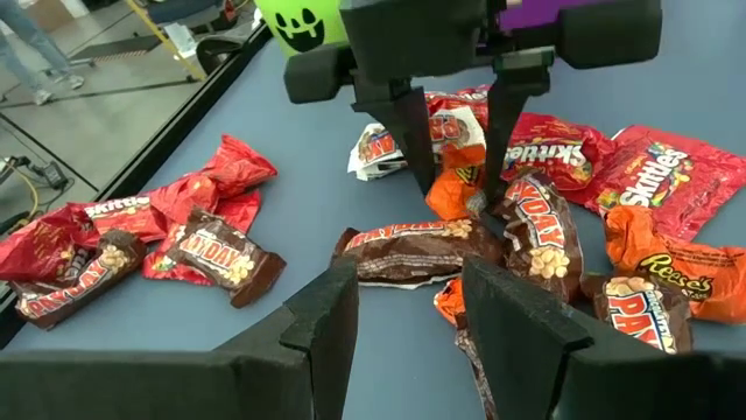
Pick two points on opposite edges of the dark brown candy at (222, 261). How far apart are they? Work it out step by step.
Physical span ≈ 3.5 cm
Endpoints: (211, 280), (242, 233)
Apparent span = sqrt((242 - 211)^2 + (280 - 233)^2) = 56 px
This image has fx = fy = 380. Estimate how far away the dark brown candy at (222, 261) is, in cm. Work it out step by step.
Depth = focal length * physical span / apparent span = 380 * 3.5 / 56 = 23.8 cm
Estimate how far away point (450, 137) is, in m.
0.26
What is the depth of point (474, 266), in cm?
9.5
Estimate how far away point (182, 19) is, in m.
2.55
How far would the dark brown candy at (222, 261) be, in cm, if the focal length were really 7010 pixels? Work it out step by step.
Depth = focal length * physical span / apparent span = 7010 * 3.5 / 56 = 438.1 cm
